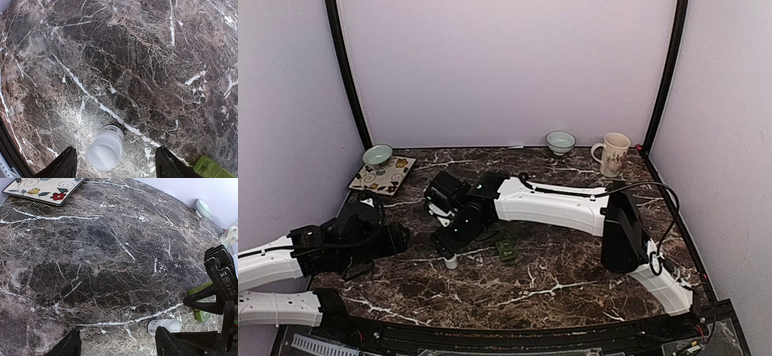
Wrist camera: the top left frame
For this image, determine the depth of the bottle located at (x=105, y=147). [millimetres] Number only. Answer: 101
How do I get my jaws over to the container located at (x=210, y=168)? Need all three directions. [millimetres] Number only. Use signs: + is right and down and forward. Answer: (143, 77, 3)
